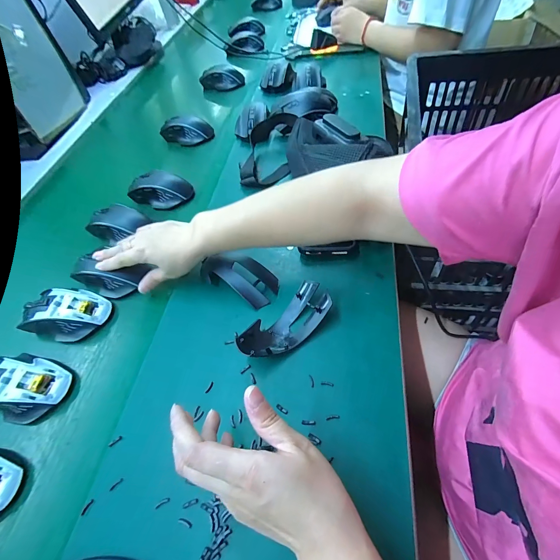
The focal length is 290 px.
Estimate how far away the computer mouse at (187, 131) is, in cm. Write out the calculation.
Opposite edges: (159, 131), (214, 131)
Real size ≈ 11.6 cm
Apparent size = 214 - 159 = 55 px
Distance from the camera = focal length × real size / apparent size = 290 × 11.6 / 55 = 61.2 cm
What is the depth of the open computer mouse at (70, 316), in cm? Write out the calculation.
Opposite edges: (22, 314), (112, 314)
Real size ≈ 11.9 cm
Apparent size = 112 - 22 = 90 px
Distance from the camera = focal length × real size / apparent size = 290 × 11.9 / 90 = 38.3 cm
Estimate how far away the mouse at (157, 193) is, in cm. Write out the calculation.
Opposite edges: (133, 180), (192, 199)
Real size ≈ 10.9 cm
Apparent size = √((192 - 133)² + (199 - 180)²) = 62 px
Distance from the camera = focal length × real size / apparent size = 290 × 10.9 / 62 = 51.0 cm
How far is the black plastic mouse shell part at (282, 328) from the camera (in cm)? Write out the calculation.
Opposite edges: (248, 356), (327, 293)
Real size ≈ 11.7 cm
Apparent size = √((327 - 248)² + (356 - 293)²) = 101 px
Distance from the camera = focal length × real size / apparent size = 290 × 11.7 / 101 = 33.6 cm
